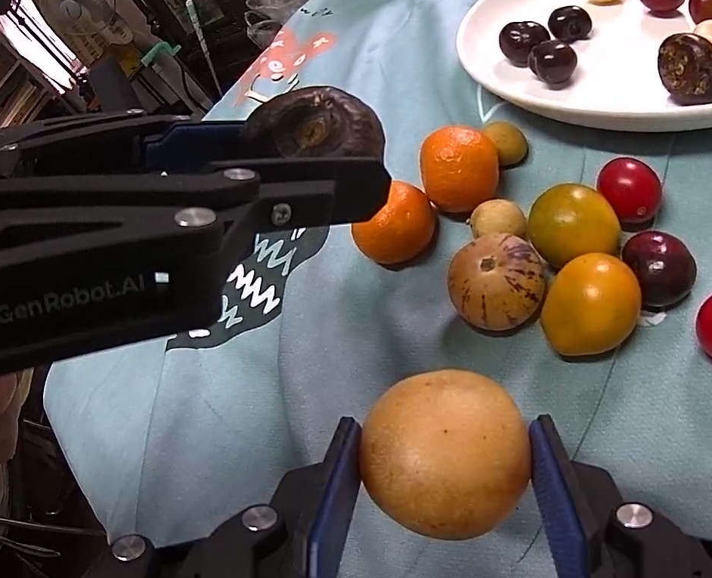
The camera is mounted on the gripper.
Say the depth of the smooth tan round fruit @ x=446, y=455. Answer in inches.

Around 3.9 inches

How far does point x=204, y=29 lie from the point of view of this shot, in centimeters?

Around 153.8 centimeters

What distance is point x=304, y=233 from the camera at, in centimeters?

Around 27.5 centimeters

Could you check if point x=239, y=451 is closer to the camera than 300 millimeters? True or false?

True

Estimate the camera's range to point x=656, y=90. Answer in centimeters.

Around 21.0 centimeters

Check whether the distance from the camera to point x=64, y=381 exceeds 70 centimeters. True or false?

False

